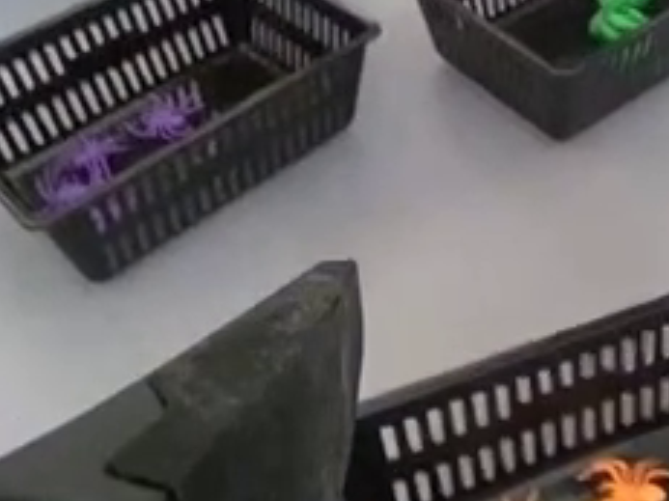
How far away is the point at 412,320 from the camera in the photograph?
1.150 ft

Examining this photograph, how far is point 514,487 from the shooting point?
0.30 metres

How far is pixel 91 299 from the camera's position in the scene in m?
0.38

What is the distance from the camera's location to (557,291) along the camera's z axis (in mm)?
348

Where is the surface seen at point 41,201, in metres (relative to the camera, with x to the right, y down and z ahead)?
(-0.119, -0.022, 0.411)

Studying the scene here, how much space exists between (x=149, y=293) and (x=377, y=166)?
0.11 meters

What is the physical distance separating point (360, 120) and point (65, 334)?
0.15 meters

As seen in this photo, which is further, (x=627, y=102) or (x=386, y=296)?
(x=627, y=102)

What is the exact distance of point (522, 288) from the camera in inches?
13.85

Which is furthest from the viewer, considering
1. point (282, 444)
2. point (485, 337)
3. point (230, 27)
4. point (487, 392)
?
point (230, 27)

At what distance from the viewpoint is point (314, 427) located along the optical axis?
8.5cm

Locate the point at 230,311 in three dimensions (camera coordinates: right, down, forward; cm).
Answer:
(-3.7, 2.2, 36.5)

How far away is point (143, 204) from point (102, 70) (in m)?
0.10

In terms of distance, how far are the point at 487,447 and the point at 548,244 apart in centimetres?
10.5

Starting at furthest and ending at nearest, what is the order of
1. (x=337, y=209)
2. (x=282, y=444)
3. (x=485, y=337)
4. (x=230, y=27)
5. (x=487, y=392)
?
(x=230, y=27) → (x=337, y=209) → (x=485, y=337) → (x=487, y=392) → (x=282, y=444)

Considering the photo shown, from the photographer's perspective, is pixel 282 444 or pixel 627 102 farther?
pixel 627 102

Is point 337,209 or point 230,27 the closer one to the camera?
point 337,209

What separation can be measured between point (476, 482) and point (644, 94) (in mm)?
210

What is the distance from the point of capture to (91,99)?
43.7 centimetres

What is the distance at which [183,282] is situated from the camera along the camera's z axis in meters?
0.38

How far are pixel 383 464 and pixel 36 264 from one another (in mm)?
184

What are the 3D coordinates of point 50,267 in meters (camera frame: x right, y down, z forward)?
(-0.109, 0.005, 0.391)

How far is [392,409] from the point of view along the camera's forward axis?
266 mm
